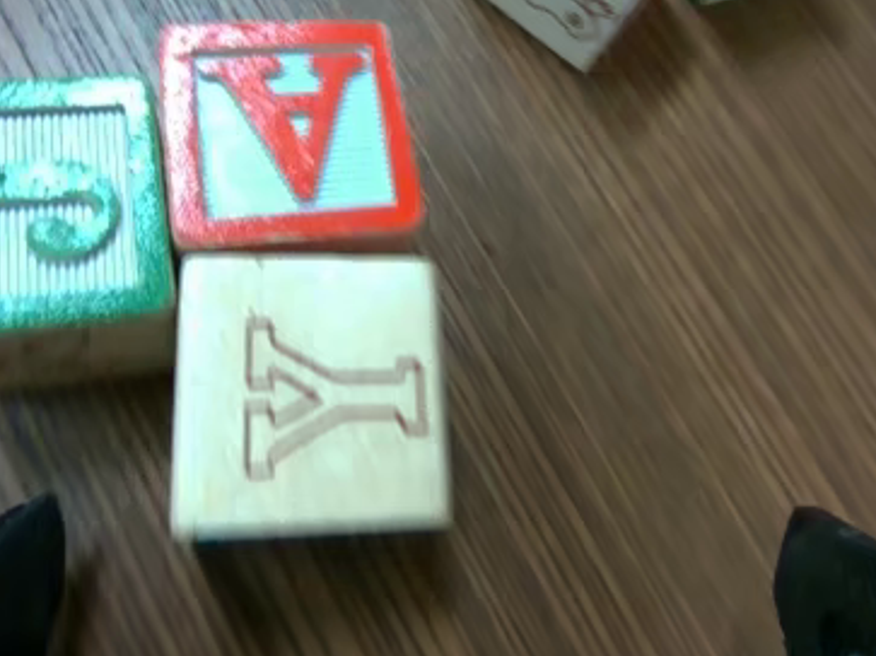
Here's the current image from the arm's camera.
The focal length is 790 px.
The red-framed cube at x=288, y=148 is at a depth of 0.10 metres.
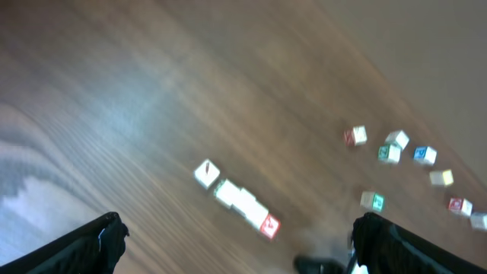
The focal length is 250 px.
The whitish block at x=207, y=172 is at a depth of 0.39 metres.
